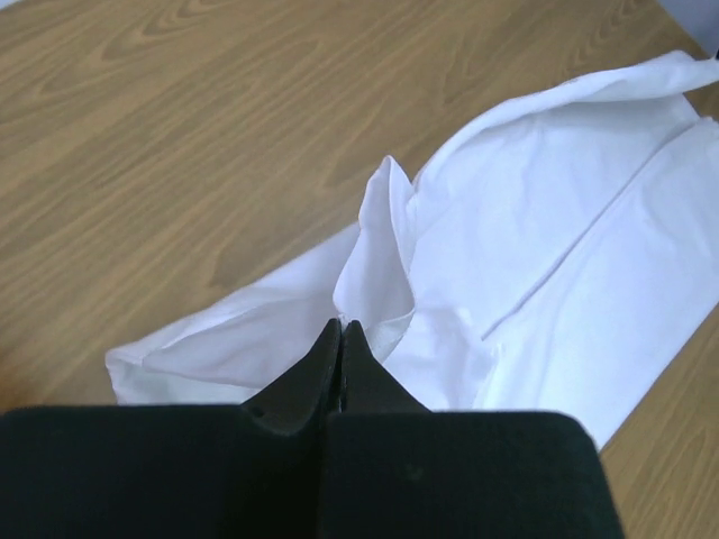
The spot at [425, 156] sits 35.1 cm from the camera.
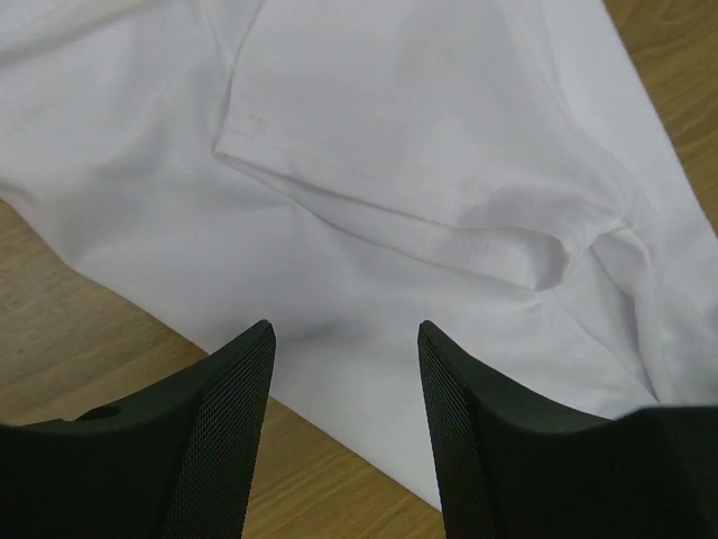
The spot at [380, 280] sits 19.3 cm from the camera.
